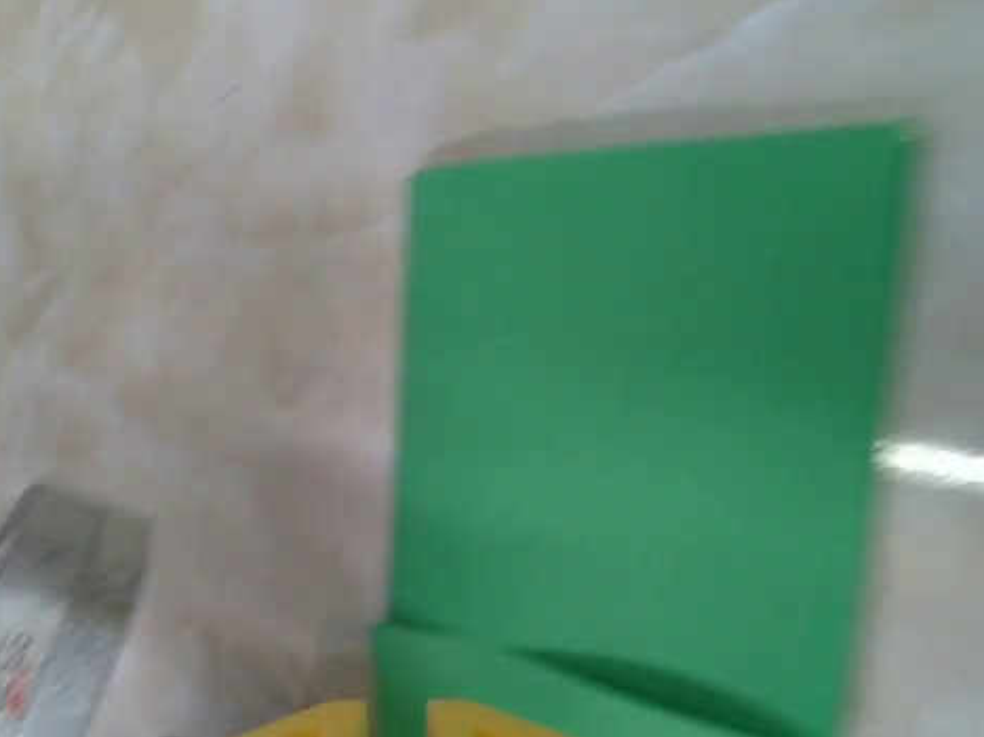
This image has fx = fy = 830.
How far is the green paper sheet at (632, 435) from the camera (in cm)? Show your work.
Actual size ≈ 9.1 cm
Edge pixels: (404, 418), (870, 454)
Apparent size = √((870 − 404)² + (454 − 418)²) = 467 px
Distance = focal length × actual size ÷ apparent size = 830 × 9.1 ÷ 467 = 16.2 cm
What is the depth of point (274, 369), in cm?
21.1
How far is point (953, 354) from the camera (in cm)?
11.8
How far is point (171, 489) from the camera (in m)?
0.240
